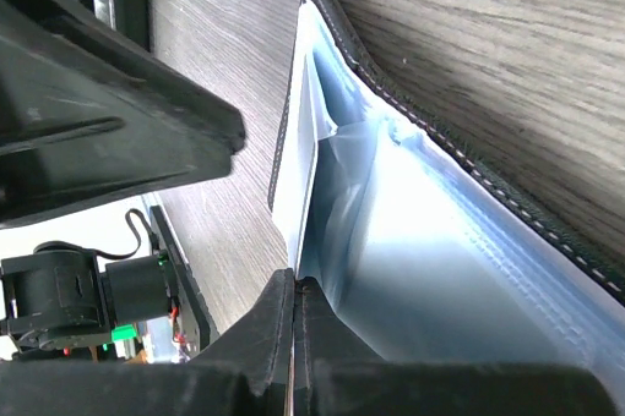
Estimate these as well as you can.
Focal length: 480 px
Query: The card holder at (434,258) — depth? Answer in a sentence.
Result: The z-distance from the camera to the card holder is 11.3 cm.
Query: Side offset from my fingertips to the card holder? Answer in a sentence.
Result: The TCP must translate sideways to align with the card holder, by 3.3 cm to the right.
